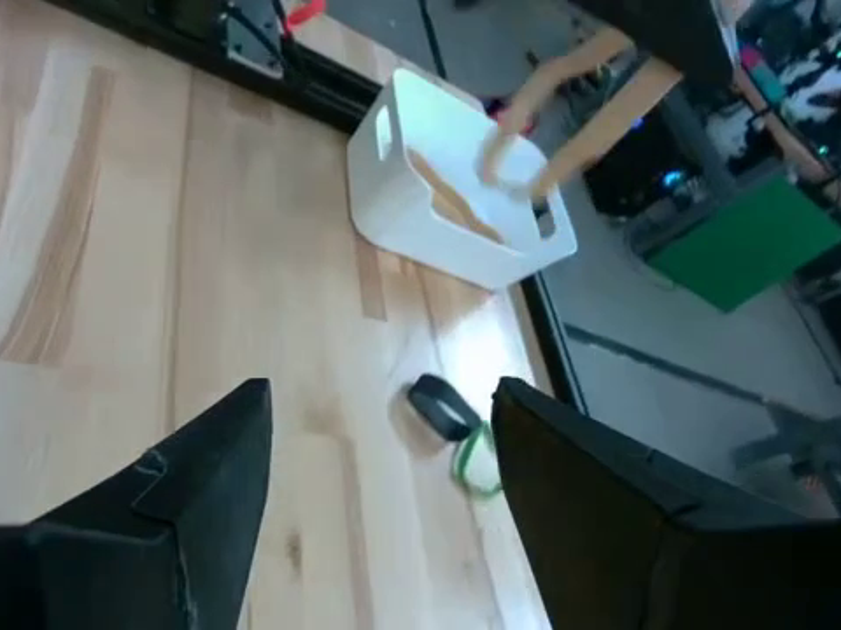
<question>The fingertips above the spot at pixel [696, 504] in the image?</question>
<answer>yes</answer>
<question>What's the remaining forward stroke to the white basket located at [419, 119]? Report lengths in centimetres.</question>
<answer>approximately 42.9 cm</answer>
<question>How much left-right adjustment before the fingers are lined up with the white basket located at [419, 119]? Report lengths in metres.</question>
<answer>right 0.059 m</answer>
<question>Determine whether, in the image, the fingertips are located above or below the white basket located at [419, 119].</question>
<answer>below</answer>
